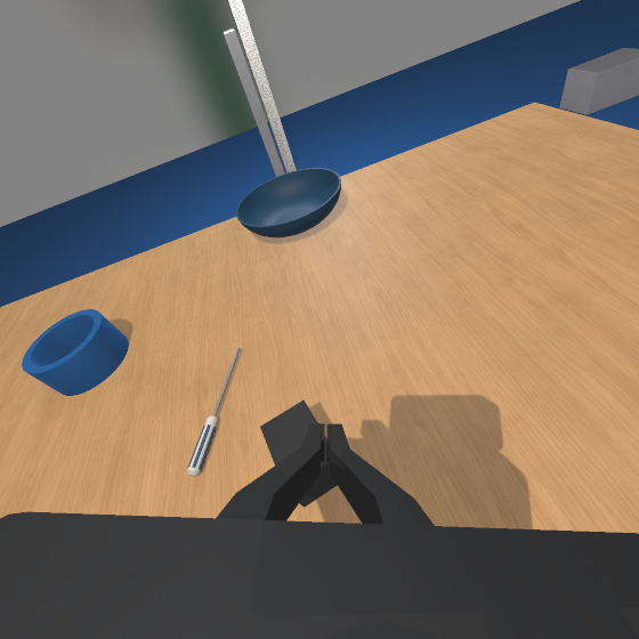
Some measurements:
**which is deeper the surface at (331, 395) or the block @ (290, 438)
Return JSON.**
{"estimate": "surface at (331, 395)"}

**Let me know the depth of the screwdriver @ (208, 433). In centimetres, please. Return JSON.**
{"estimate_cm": 28.5}

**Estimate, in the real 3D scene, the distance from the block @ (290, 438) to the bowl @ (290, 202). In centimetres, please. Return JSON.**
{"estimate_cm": 42.9}

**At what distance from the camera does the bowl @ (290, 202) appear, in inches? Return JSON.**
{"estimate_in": 21.6}

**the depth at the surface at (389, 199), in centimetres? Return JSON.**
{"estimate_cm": 48.6}

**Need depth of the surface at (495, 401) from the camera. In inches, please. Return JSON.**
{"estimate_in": 9.7}

